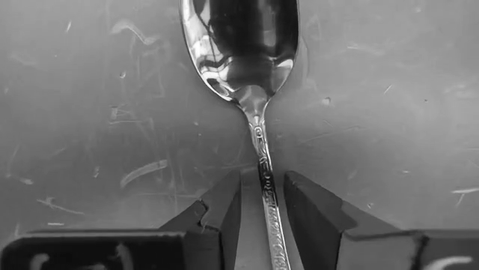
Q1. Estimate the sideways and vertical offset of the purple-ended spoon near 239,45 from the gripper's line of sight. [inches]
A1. Jog 0.4 in to the left and 2.2 in up.

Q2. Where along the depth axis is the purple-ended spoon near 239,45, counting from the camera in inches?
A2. About 3.8 in.

